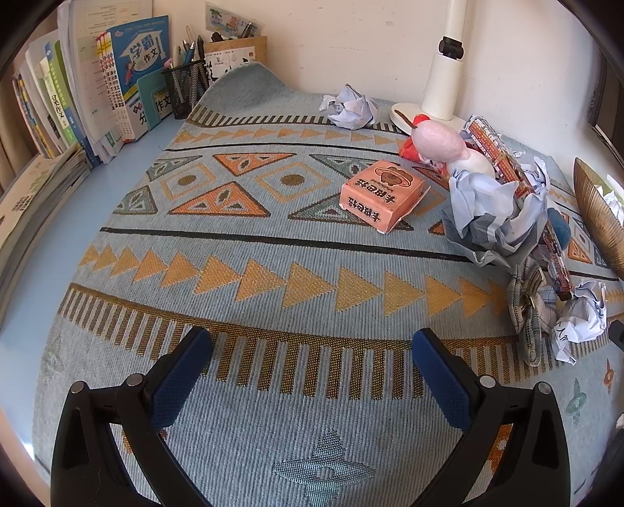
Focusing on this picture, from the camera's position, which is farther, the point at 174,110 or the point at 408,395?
the point at 174,110

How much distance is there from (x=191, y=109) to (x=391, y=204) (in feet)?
1.181

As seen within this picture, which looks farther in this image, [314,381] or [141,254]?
[141,254]

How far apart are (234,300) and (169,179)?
0.510ft

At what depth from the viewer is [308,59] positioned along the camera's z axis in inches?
11.12

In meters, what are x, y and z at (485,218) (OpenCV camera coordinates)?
(0.103, -0.024, 0.111)

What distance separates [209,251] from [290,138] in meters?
0.159

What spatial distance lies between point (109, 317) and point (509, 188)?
0.857ft

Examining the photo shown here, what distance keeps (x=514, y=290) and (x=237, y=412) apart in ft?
0.525

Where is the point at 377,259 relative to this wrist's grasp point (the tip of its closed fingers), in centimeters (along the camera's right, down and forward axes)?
(4.1, -3.5, 1.0)

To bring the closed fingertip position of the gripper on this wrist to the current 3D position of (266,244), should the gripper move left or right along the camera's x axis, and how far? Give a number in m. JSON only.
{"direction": "left", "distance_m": 0.026}

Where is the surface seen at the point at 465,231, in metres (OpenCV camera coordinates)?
(0.101, -0.019, 0.132)

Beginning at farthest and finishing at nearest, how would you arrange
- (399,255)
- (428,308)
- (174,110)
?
(174,110), (399,255), (428,308)

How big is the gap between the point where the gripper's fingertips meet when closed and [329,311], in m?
0.016

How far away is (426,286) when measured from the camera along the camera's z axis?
0.424 feet

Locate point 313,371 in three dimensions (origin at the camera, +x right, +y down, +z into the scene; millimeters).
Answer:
(2, 52, 103)

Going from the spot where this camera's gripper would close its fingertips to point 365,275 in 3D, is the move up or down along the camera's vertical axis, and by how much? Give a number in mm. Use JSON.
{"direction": "up", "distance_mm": 26}

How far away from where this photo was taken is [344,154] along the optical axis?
0.693 ft

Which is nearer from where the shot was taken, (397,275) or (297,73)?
(397,275)

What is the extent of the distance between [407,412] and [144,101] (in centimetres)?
48.2

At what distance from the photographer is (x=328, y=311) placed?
12.2 centimetres

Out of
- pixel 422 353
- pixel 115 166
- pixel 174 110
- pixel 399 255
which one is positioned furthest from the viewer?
pixel 174 110

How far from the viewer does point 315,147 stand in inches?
8.59

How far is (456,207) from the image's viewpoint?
126mm

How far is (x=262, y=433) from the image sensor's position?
0.085 metres

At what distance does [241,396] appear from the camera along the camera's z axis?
9.5 centimetres

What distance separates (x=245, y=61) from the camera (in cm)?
23.3
